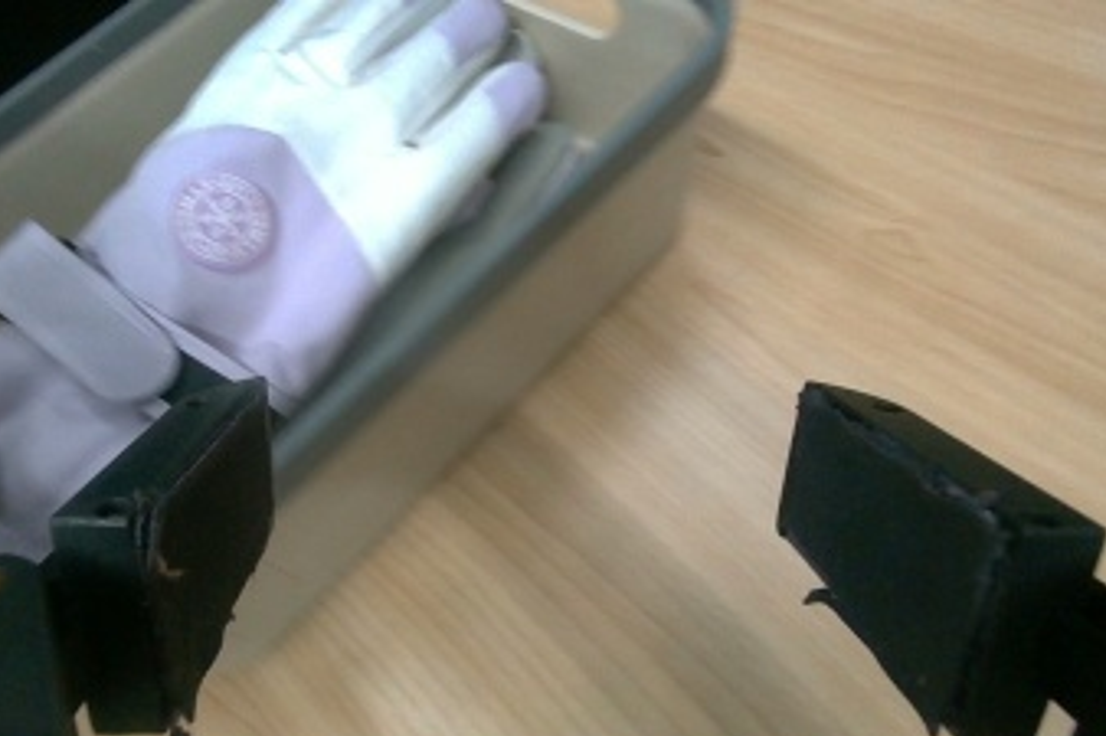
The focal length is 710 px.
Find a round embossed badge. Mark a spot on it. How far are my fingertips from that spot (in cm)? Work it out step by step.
Where the fingertips would meet: pixel (513, 433), depth ≈ 11.2 cm
Round embossed badge: pixel (224, 210), depth ≈ 21.4 cm
Forward = object depth - fingertip depth = 21.4 - 11.2 = 10.2 cm
Right of the fingertips ≈ -7.9 cm
Down from the fingertips ≈ -6.1 cm
Distance = √(forward² + right² + down²) = √(10.2² + (-7.9)² + (-6.1)²) = 14.3 cm
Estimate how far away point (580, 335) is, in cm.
25.3
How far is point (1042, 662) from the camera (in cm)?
6.6
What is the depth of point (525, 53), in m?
0.271
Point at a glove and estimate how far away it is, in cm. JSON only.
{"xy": [345, 129], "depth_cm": 22.7}
